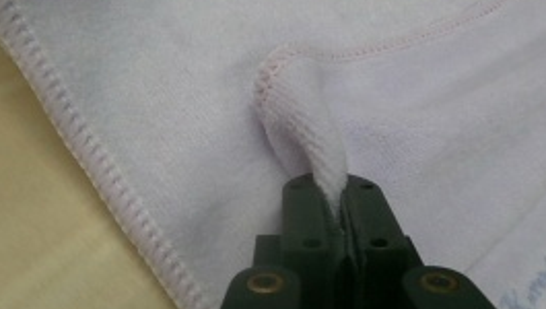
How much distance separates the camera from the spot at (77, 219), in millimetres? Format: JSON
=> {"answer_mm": 102}
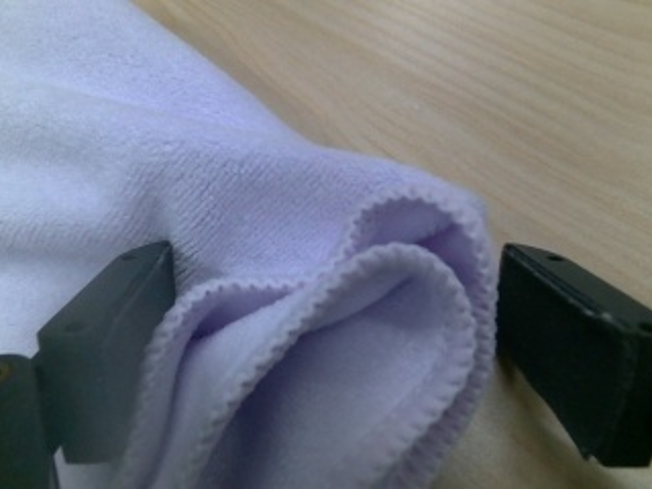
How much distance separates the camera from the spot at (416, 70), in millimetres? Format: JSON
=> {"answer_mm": 148}
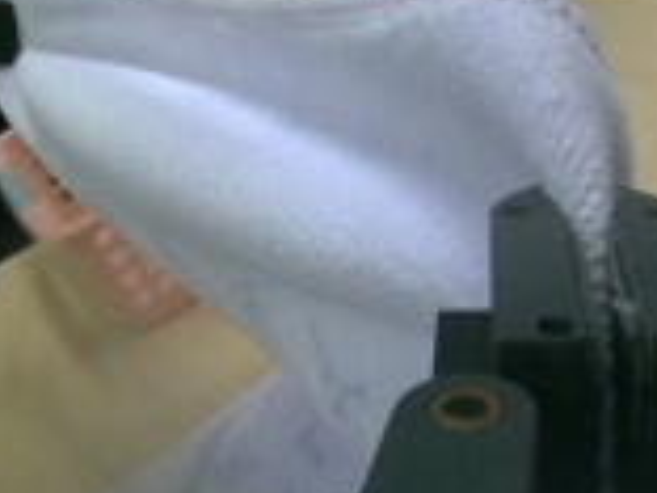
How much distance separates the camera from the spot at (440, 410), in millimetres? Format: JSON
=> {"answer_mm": 68}
